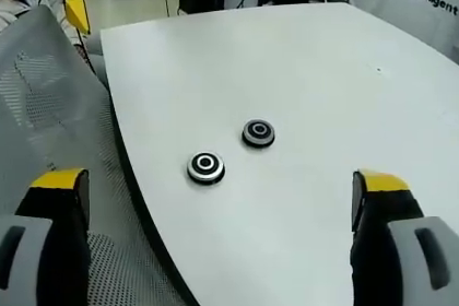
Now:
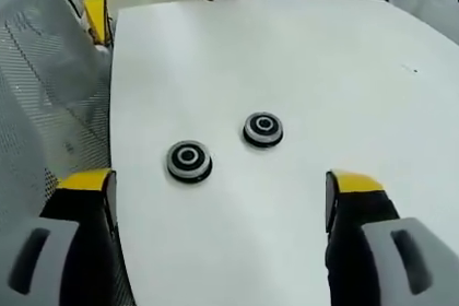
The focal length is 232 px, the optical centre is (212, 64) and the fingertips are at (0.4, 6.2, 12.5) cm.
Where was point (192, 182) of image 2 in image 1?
[210, 184]
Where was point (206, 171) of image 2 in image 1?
[220, 174]
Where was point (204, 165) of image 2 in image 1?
[219, 169]
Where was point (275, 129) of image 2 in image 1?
[269, 133]
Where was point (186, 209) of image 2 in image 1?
[210, 209]
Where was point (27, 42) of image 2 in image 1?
[25, 61]
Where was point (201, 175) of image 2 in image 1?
[217, 178]
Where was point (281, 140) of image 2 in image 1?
[274, 141]
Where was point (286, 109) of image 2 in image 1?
[273, 115]
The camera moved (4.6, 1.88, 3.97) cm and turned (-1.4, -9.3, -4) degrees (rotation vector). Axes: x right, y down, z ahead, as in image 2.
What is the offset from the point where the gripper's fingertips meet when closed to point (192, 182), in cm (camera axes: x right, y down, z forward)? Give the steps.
Same point in image 1: (210, 184)
Lens distortion: large, but it has little effect on this depth
Corrected for the turn = (210, 184) rotated by (1.4, 9.3, 4) degrees = (239, 179)
Disparity in x = 239 - 192 = 47 px
Pixels from centre = 239 - 212 = 27 px
Depth = (focal length * move right - pixels from centre * move ahead) / disparity = (232 * 4.6 - 27 * 3.97) / 47 = (1067.2 - 107.19) / 47 = 960.01 / 47 = 20.4 cm
Right of the camera ≈ -1.9 cm
Down from the camera ≈ 11.4 cm
From the fingertips = (right, down, depth) - fingertips = (-1.9, 11.4, 20.4) - (0.4, 6.2, 12.5) = (-2.3, 5.2, 7.9) cm
Would the fingertips close on that exact spot? no
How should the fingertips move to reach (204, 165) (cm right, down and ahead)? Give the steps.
Same point in image 1: (219, 169)
Lens distortion: small
Corrected for the turn = (219, 169) rotated by (1.4, 9.3, 4) degrees = (250, 165)
Disparity in x = 250 - 204 = 46 px
Pixels from centre = 250 - 212 = 38 px
Depth = (focal length * move right - pixels from centre * move ahead) / disparity = (232 * 4.6 - 38 * 3.97) / 46 = (1067.2 - 150.86) / 46 = 916.34 / 46 = 19.9 cm
Right of the camera ≈ -0.7 cm
Down from the camera ≈ 9.4 cm
From the fingertips = (right, down, depth) - fingertips = (-0.7, 9.4, 19.9) - (0.4, 6.2, 12.5) = (-1.1, 3.2, 7.4) cm
Would the fingertips close on that exact spot? no
